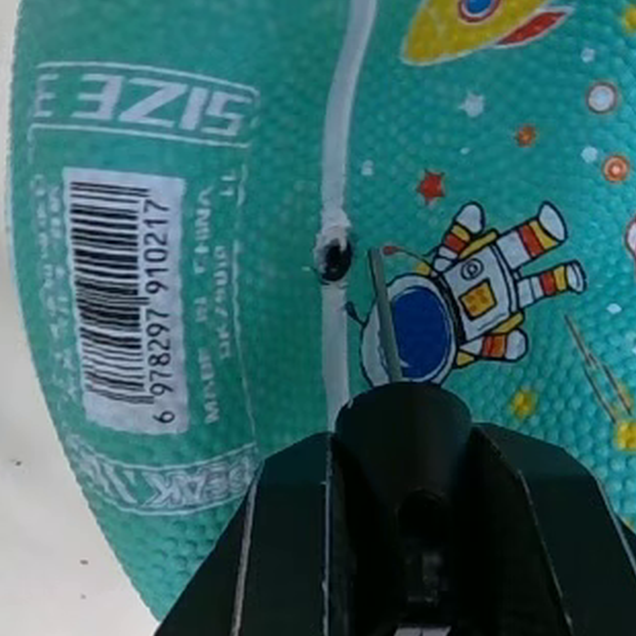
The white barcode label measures 1.2 cm across.
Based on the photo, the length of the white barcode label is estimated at 3.1 cm.
